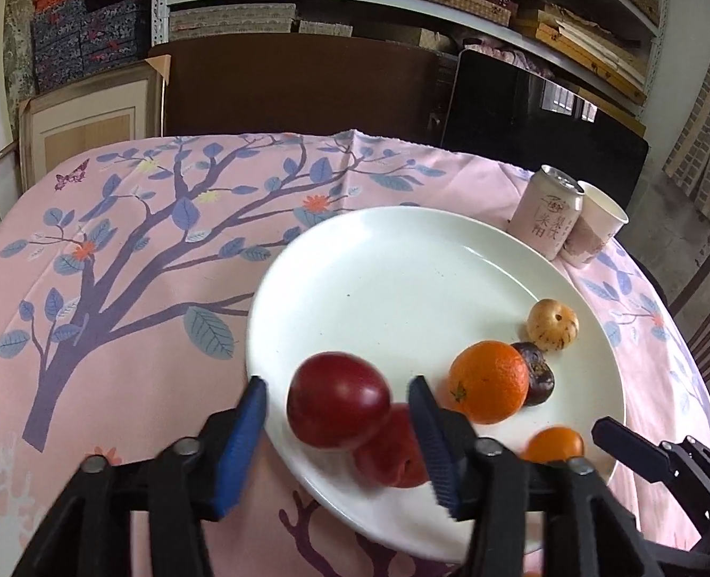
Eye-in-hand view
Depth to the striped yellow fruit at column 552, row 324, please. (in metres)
0.20 metres
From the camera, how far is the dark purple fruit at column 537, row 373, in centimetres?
17 centimetres
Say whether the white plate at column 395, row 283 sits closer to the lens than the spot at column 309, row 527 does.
No
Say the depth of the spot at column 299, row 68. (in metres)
0.79 metres
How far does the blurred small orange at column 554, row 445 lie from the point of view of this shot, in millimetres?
131 millimetres
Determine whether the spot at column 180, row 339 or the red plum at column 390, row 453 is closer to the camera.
The red plum at column 390, row 453
